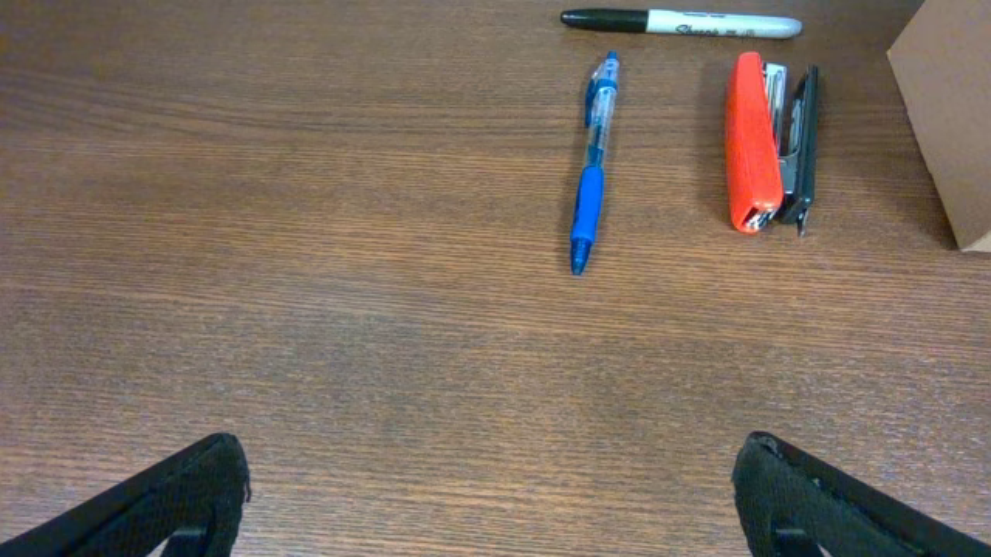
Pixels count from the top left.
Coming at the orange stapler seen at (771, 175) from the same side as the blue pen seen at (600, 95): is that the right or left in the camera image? Left.
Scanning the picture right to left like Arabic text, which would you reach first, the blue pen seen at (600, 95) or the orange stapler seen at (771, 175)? The orange stapler.
